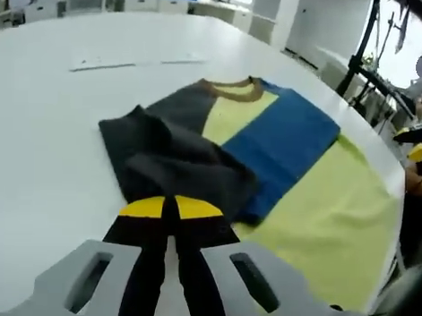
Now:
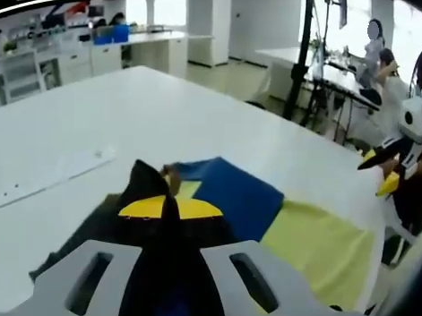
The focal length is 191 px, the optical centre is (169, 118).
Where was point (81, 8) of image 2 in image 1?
out of view
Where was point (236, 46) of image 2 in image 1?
[296, 38]
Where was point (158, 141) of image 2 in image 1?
[240, 63]
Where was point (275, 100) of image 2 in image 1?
hidden
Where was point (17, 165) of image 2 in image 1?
[98, 47]
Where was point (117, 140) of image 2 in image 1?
[204, 52]
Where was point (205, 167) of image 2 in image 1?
[281, 90]
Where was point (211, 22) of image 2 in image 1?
[277, 8]
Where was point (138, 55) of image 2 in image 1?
hidden
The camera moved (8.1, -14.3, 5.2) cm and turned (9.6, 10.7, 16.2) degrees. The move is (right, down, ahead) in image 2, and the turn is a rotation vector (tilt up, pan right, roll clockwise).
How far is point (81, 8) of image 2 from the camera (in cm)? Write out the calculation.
Match in image 1: out of view, so can't triangulate
Estimated depth: about 495.4 cm
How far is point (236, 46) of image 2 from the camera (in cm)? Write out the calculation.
Match in image 1: (296, 38)
Lens distortion: too large to triangulate
Estimated depth: about 435.5 cm
